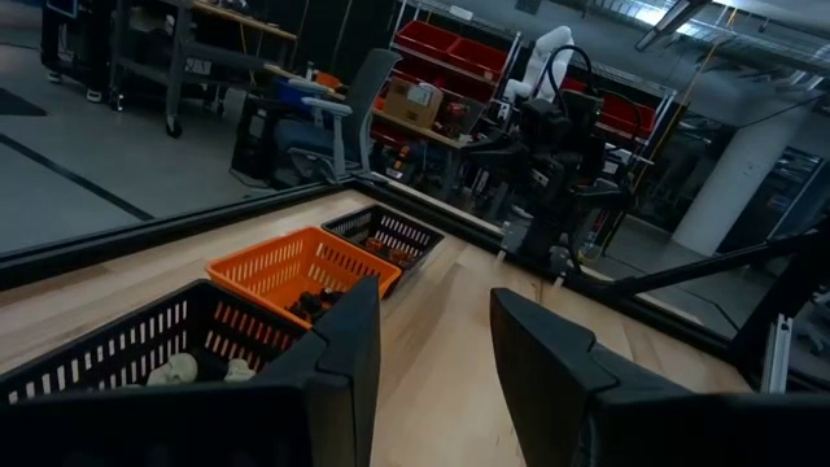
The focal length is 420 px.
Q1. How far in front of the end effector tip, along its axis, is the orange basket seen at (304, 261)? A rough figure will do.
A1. 319 millimeters.

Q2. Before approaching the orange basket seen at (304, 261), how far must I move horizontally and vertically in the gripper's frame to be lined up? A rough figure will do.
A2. Left by 134 millimeters, down by 123 millimeters.

